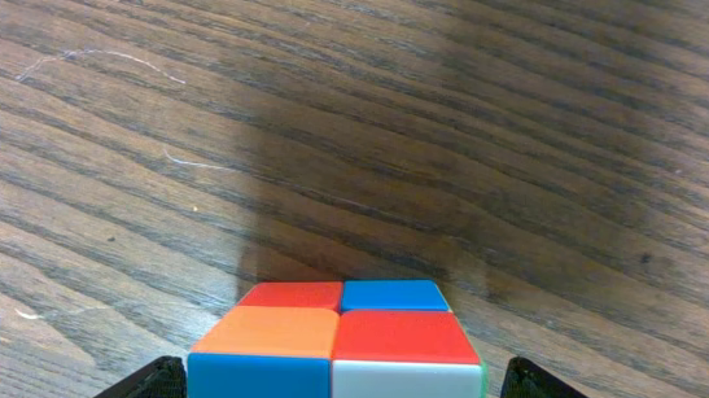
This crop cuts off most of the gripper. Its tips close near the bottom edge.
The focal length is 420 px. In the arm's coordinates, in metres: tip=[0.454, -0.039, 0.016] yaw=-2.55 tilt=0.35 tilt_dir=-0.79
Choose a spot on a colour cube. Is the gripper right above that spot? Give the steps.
Colour cube: at (337, 367)
Where the gripper would land: (331, 380)
Gap right in the image ≈ 0.002 m
Gap up in the image ≈ 0.014 m
Image right, in the arm's axes = (cos(yaw), sin(yaw)) = (cos(-2.55), sin(-2.55)) = (-0.830, -0.558)
Image up, in the arm's axes = (-sin(yaw), cos(yaw)) = (0.558, -0.830)
Move = gap right × image right + gap up × image up = 0.002 × (-0.830, -0.558) + 0.014 × (0.558, -0.830) = (0.006, -0.013) m
New position = tip + move = (0.454, -0.039) + (0.006, -0.013) = (0.460, -0.052) m
Length of the move = √(0.006² + (-0.013)²) = 0.014 m
Lined up (within 0.02 m)? 0.014 < 0.02, so yes
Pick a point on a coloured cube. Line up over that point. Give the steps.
Coloured cube: at (408, 368)
Where the gripper would land: (331, 380)
Gap right in the image ≈ 0.014 m
Gap up in the image ≈ 0.014 m
Image right, in the arm's axes = (cos(yaw), sin(yaw)) = (cos(-2.55), sin(-2.55)) = (-0.830, -0.558)
Image up, in the arm's axes = (-sin(yaw), cos(yaw)) = (0.558, -0.830)
Move = gap right × image right + gap up × image up = 0.014 × (-0.830, -0.558) + 0.014 × (0.558, -0.830) = (-0.004, -0.019) m
New position = tip + move = (0.454, -0.039) + (-0.004, -0.019) = (0.450, -0.058) m
Length of the move = √((-0.004)² + (-0.019)²) = 0.019 m
Lined up before moving (within 0.02 m)? 0.019 < 0.02, so yes
